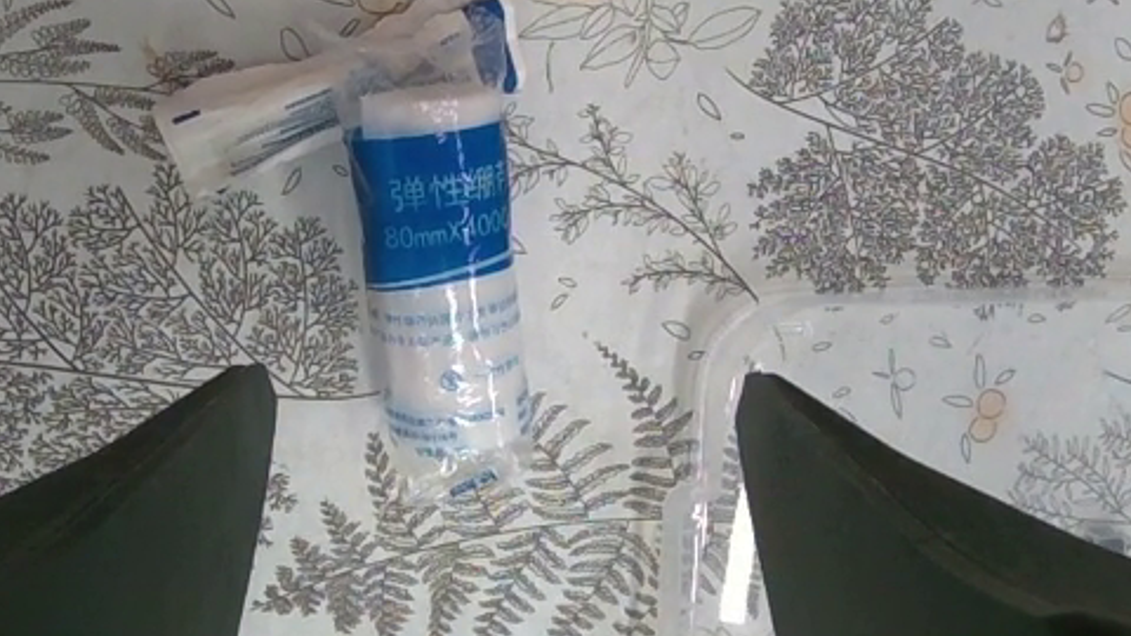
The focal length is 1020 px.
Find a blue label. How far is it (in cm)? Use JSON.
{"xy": [432, 180], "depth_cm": 21.4}
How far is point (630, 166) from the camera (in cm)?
26.1
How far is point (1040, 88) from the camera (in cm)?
28.6
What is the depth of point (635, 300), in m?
0.268
